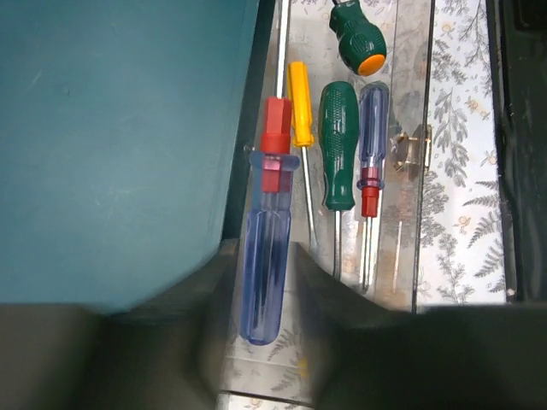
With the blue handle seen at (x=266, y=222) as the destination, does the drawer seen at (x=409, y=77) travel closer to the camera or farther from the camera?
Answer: Closer
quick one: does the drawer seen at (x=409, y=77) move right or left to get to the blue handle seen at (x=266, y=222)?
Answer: Left
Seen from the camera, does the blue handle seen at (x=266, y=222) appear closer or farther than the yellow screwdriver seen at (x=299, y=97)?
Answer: Closer
